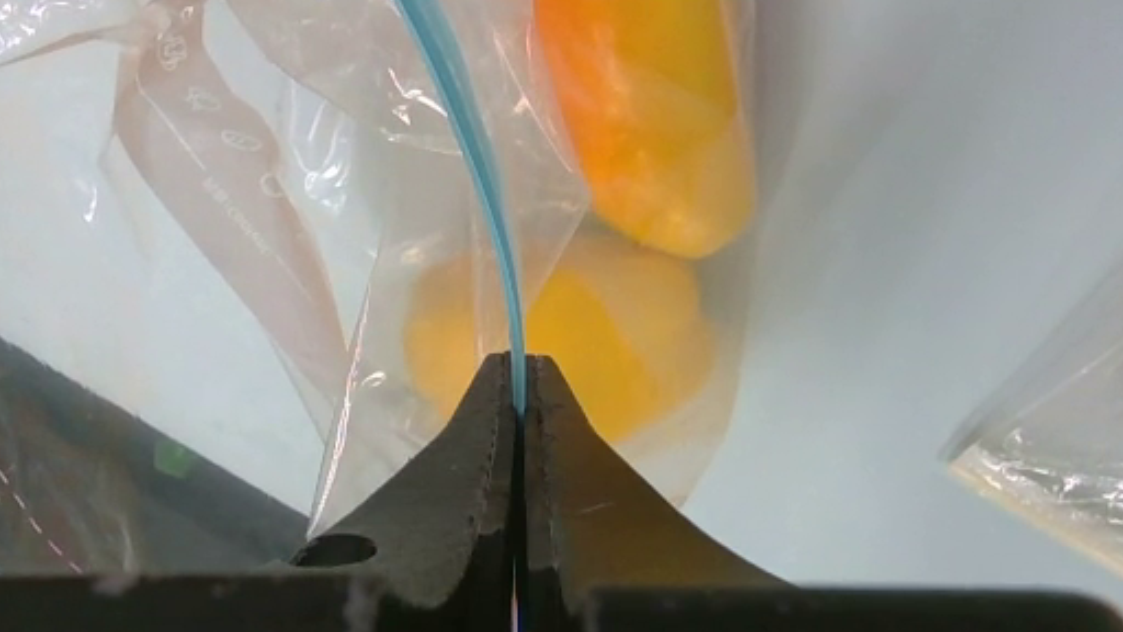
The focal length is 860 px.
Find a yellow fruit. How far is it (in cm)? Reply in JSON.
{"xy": [632, 9], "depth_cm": 23.3}
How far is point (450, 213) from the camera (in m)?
0.292
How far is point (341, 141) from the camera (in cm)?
31.0
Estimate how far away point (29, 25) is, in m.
0.355
